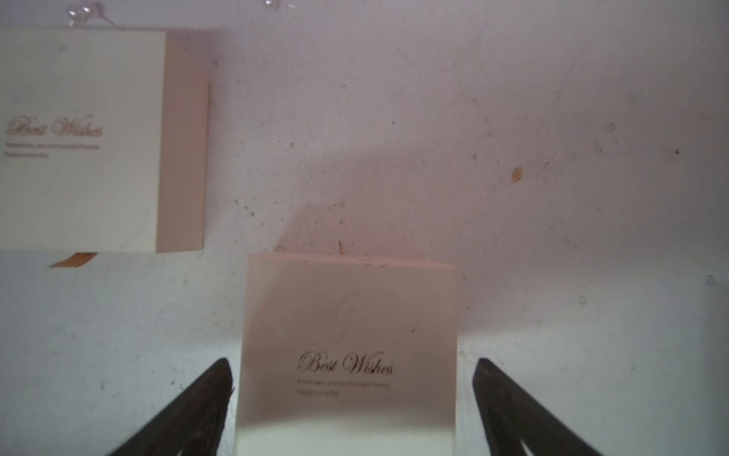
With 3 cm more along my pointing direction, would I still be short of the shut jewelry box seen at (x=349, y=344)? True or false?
false
